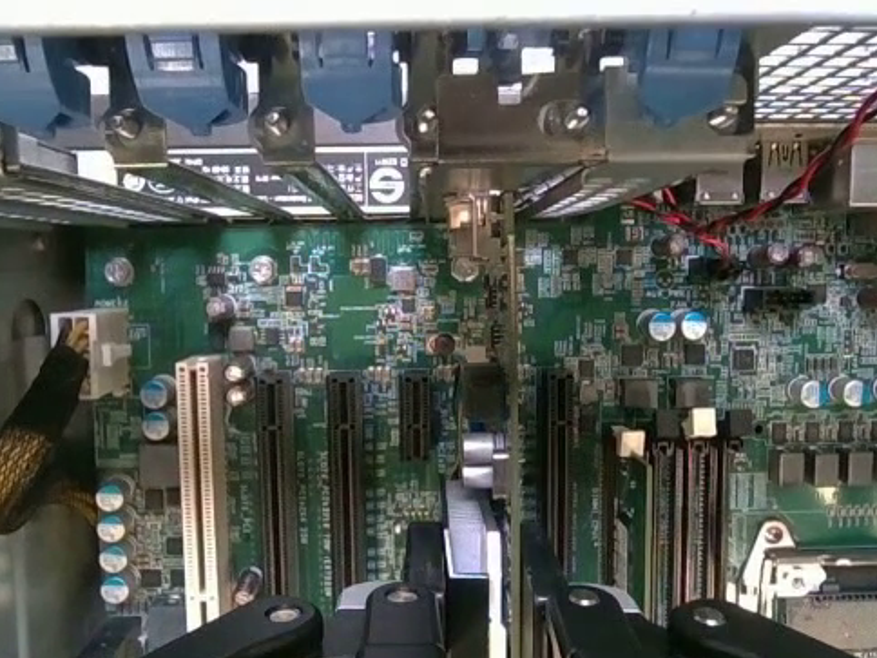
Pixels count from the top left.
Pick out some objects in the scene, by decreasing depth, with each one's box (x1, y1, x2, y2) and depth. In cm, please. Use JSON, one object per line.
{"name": "black RAM slot", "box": [600, 428, 627, 587], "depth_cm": 21.4}
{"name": "black RAM slot", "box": [699, 442, 732, 598], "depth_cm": 20.8}
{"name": "black PCI slot", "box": [255, 372, 301, 595], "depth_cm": 20.6}
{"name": "black PCI slot", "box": [538, 368, 576, 567], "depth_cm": 20.5}
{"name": "black PCI slot", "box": [399, 370, 433, 462], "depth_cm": 20.5}
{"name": "black PCI slot", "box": [326, 372, 366, 596], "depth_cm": 20.5}
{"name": "blue capacitor", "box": [140, 375, 176, 410], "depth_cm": 20.4}
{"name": "white PCI slot", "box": [176, 355, 232, 631], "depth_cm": 19.7}
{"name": "white power connector", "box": [51, 308, 132, 401], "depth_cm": 19.0}
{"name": "blue plastic clip", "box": [299, 31, 402, 132], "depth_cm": 8.4}
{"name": "blue plastic clip", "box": [627, 27, 741, 125], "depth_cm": 8.4}
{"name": "blue plastic clip", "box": [125, 33, 248, 136], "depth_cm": 8.4}

